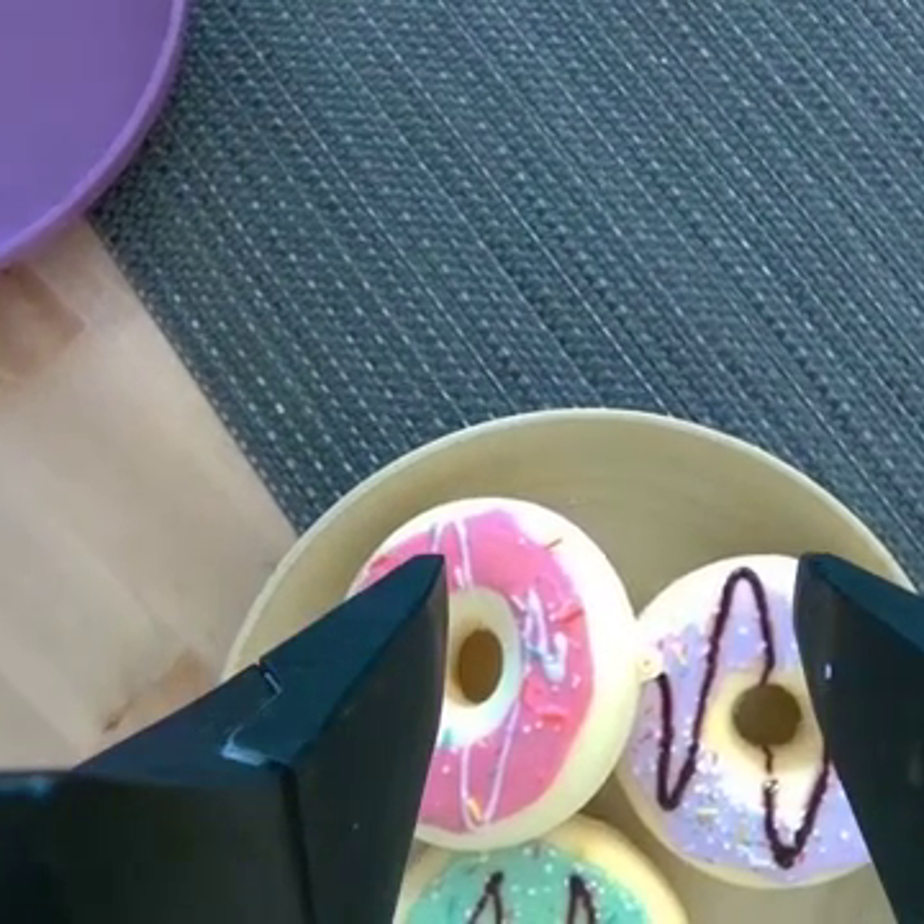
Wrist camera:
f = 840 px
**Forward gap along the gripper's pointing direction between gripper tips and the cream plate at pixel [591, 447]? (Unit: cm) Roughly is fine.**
12

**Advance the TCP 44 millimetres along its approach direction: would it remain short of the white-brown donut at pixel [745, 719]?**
Yep

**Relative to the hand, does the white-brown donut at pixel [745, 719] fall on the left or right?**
right

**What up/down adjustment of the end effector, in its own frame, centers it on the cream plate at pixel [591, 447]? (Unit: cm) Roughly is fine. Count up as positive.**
-2

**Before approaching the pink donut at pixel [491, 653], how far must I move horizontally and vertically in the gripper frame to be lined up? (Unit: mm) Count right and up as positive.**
(-28, -60)

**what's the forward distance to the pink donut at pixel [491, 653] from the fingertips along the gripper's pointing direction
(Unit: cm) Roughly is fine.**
8

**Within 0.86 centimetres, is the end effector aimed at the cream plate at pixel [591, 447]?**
Nope

